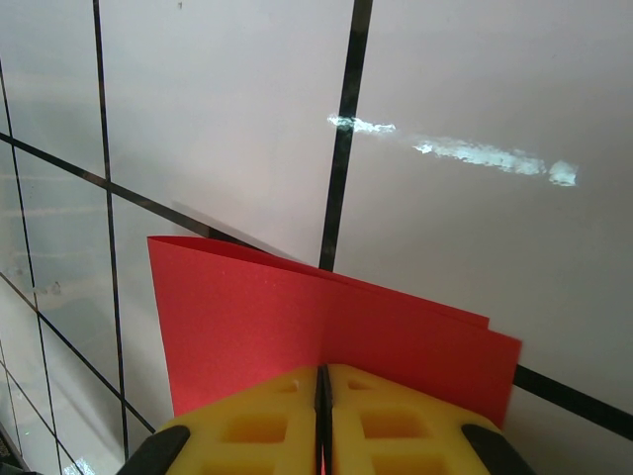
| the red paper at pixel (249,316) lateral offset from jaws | left: 1.9 centimeters |
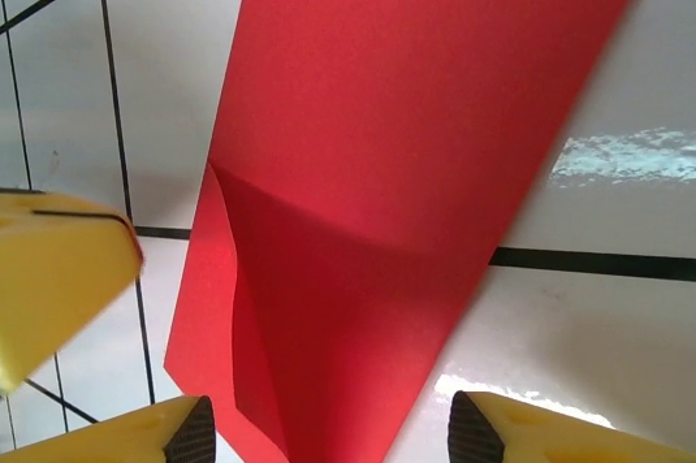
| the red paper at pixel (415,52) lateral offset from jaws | right: 1.8 centimeters |
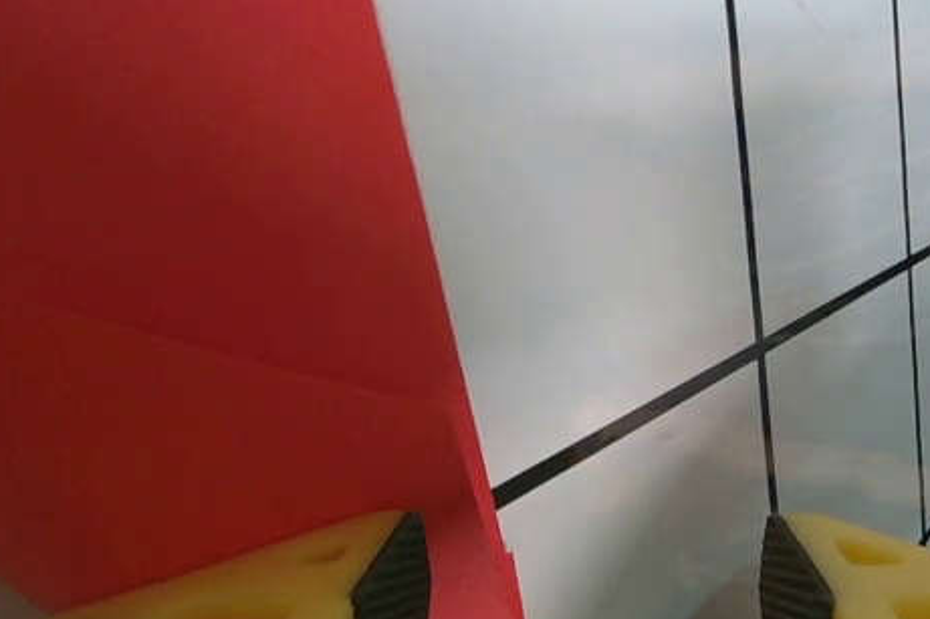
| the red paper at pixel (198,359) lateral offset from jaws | left: 4.6 centimeters |
